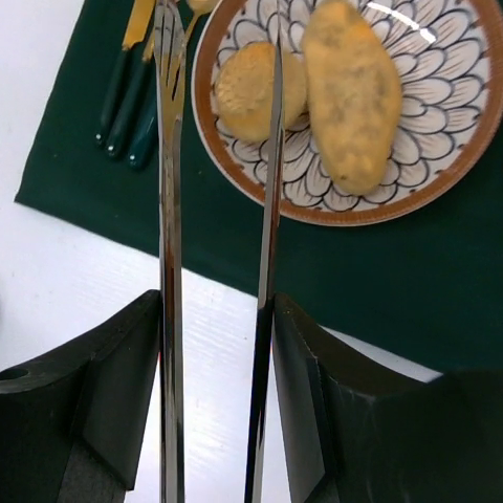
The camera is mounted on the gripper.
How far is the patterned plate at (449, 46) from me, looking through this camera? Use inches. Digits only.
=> 10.9
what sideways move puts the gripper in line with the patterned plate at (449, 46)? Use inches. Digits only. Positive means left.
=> -6.0
